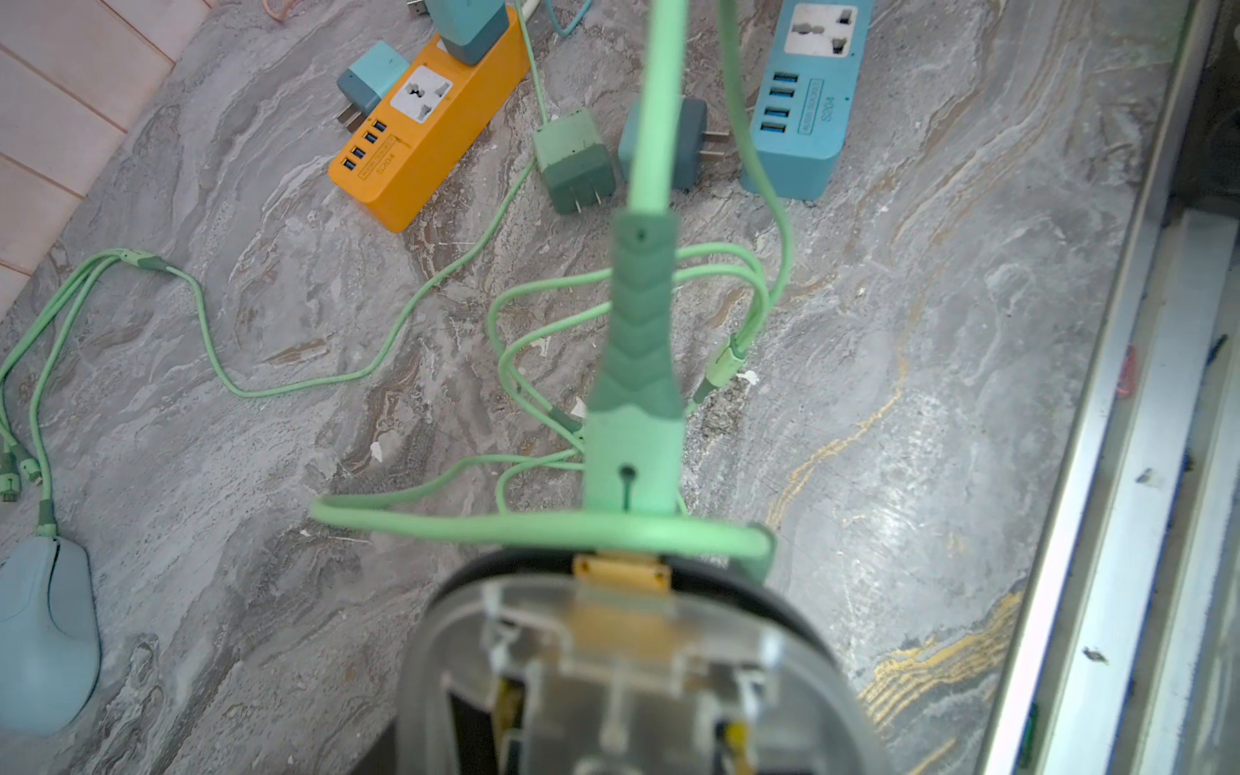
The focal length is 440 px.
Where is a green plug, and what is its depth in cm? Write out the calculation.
Location: (570, 152)
Opposite edges: (542, 175), (605, 149)
Apparent size = sqrt((605 - 542)**2 + (175 - 149)**2) = 68 px
Physical size ~ 4.0 cm
Distance from the camera = focal length * physical size / apparent size = 440 * 4.0 / 68 = 25.9 cm
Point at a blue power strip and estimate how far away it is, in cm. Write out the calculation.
Location: (803, 108)
Opposite edges: (761, 84), (851, 104)
Apparent size = sqrt((851 - 761)**2 + (104 - 84)**2) = 92 px
Physical size ~ 4.8 cm
Distance from the camera = focal length * physical size / apparent size = 440 * 4.8 / 92 = 23.0 cm
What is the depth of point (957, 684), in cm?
18.8
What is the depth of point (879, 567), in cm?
20.3
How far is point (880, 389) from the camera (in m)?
0.221
